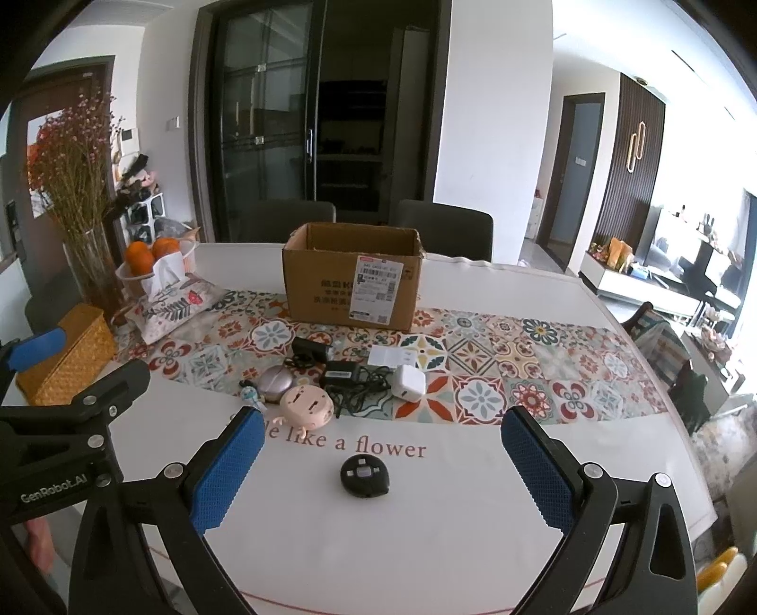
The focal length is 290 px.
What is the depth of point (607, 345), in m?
0.559
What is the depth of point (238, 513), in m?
0.261
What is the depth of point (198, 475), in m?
0.063
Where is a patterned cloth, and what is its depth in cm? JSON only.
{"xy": [485, 364], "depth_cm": 49.3}
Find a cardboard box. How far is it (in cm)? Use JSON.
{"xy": [345, 274], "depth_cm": 48.1}
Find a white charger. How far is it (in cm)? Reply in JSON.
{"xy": [408, 383], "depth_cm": 40.2}
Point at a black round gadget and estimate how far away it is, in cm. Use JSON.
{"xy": [364, 475], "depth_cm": 29.7}
